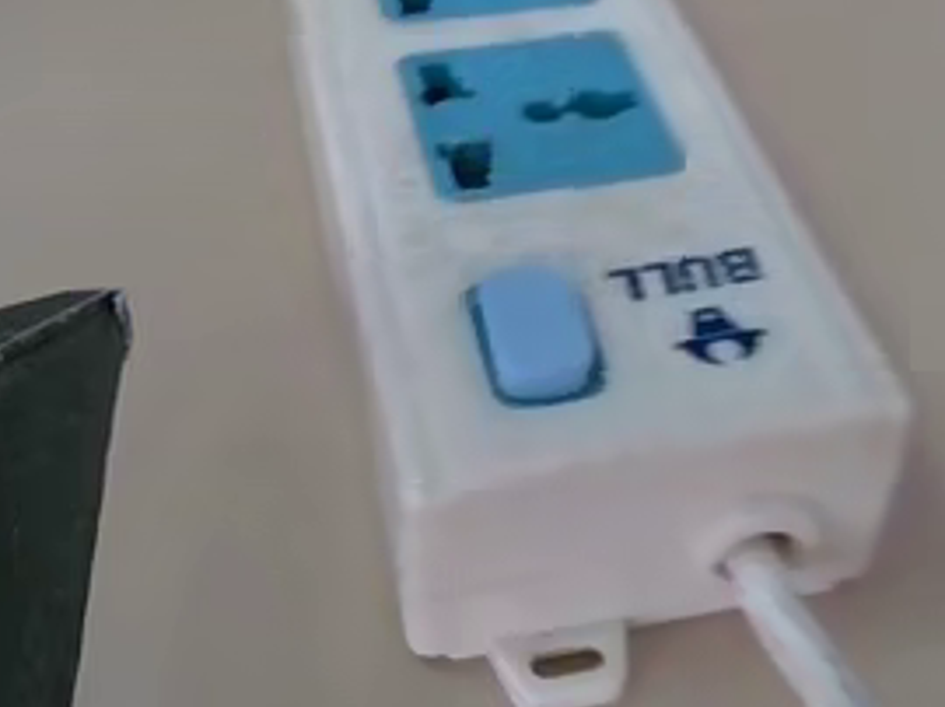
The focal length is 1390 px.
The blue switch width? In mm, please.
12mm

